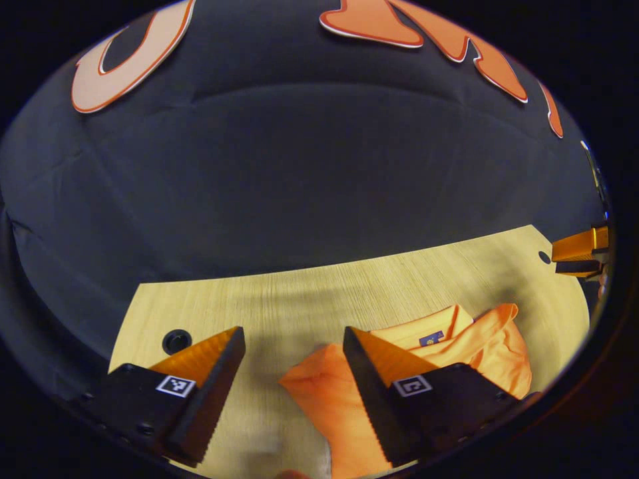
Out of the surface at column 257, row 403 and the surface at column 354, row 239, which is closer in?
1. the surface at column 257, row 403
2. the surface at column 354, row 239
1
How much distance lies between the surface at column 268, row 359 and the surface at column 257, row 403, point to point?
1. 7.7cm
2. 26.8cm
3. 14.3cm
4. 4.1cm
1
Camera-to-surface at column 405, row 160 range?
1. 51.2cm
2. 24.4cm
2
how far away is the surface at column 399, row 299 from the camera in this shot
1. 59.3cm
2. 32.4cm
2
